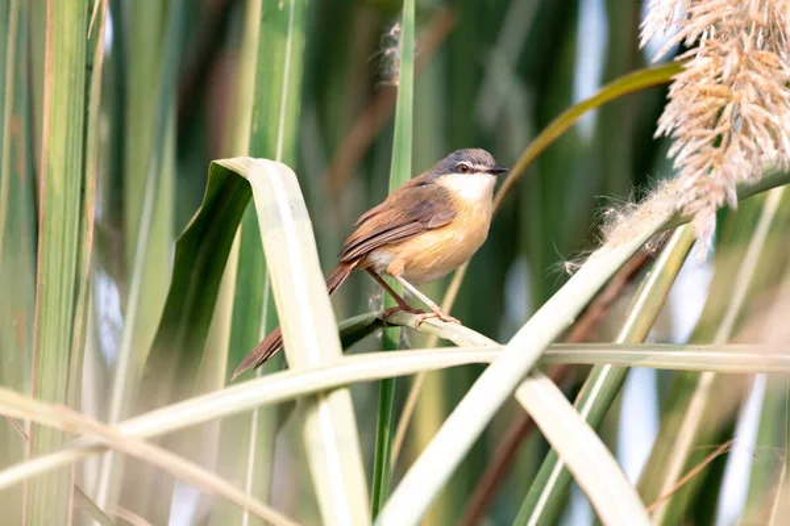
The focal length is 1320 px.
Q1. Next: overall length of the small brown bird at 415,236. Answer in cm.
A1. It measures roughly 13.6 centimeters.

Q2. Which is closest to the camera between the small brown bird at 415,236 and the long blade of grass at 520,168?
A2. It looks like the long blade of grass is nearer.

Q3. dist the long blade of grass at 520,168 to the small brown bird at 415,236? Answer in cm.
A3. Straight line: 10.6 centimeters.

